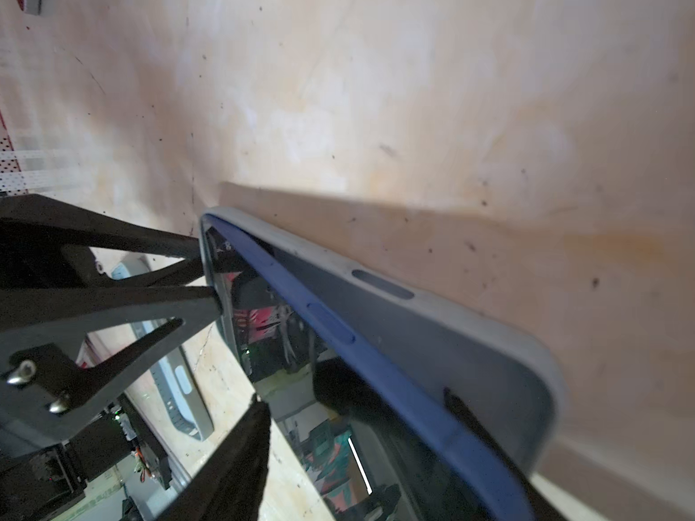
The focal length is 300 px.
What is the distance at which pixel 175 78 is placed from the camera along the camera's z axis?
0.135 metres

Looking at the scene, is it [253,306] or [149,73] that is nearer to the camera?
[253,306]

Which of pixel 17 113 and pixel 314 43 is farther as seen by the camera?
pixel 17 113

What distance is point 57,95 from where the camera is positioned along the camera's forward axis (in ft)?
0.820

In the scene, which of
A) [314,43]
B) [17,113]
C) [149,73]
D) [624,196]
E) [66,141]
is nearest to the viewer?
[624,196]

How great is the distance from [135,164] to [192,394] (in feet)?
0.547

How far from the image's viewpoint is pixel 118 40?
0.159 m

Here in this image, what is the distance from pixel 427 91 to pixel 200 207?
0.421 feet

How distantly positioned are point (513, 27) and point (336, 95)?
46 millimetres

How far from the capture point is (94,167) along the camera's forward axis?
246 millimetres

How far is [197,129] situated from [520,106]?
5.15 inches

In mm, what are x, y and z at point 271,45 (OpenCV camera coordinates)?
(-24, -64, 95)

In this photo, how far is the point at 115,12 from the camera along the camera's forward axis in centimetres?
15.3

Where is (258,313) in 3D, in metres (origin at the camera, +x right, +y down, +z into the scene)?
(-0.033, 0.019, 0.114)

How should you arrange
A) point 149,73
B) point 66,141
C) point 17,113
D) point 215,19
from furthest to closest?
point 17,113 > point 66,141 > point 149,73 > point 215,19

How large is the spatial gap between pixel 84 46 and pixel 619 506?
0.318 meters

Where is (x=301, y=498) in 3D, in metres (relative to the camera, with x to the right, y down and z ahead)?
(-0.028, 0.137, 0.189)

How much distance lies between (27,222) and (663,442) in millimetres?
212

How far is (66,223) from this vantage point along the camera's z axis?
5.10 inches

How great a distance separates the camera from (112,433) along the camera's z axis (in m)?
0.413

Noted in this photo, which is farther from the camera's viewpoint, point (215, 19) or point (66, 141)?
point (66, 141)

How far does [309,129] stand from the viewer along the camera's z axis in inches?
3.76

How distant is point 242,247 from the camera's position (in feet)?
0.362
